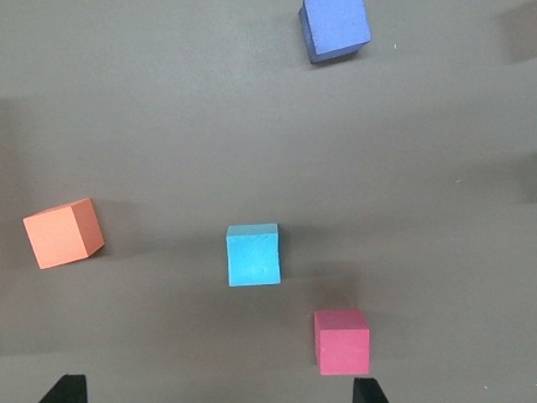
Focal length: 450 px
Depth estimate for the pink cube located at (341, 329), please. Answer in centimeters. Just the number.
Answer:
52.8
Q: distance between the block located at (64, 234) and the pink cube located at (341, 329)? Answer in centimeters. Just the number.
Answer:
33.8
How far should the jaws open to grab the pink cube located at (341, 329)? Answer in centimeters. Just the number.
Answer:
6.4
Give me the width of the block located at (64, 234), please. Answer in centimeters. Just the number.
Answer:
7.9
